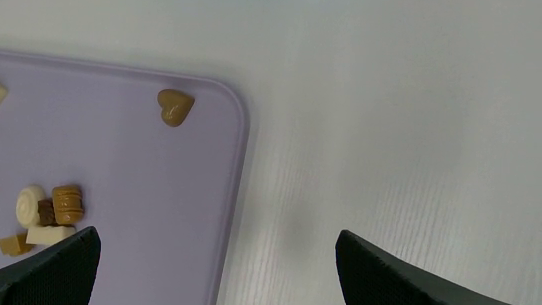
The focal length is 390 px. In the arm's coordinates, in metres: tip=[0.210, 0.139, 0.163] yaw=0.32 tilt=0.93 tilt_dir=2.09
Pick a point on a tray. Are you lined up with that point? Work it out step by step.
Tray: at (76, 121)
Where the gripper would land, going straight down: (270, 220)
Gap right in the picture ~ -0.164 m
Gap up in the picture ~ 0.081 m
Picture right, in the arm's axes = (cos(yaw), sin(yaw)) = (cos(0.32), sin(0.32)) = (0.949, 0.315)
Picture up, in the arm's axes = (-sin(yaw), cos(yaw)) = (-0.315, 0.949)
Move = gap right * picture right + gap up * picture up = -0.164 * (0.949, 0.315) + 0.081 * (-0.315, 0.949) = (-0.181, 0.025) m
New position = tip + move = (0.210, 0.139) + (-0.181, 0.025) = (0.029, 0.164) m
Distance to move = sqrt((-0.181)**2 + 0.025**2) = 0.183 m
Lined up (within 0.02 m)? 0.183 >= 0.02, so no
